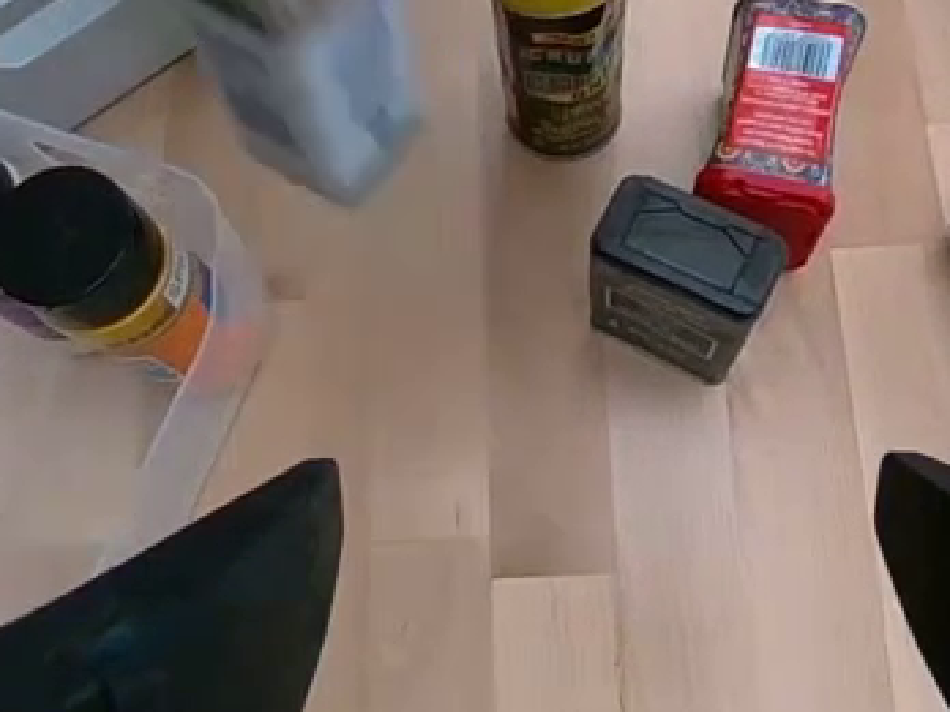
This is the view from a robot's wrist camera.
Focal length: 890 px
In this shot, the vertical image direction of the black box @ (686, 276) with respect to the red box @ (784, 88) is down.
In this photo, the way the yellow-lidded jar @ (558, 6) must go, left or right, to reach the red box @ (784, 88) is right.
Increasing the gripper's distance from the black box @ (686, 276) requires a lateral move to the left.
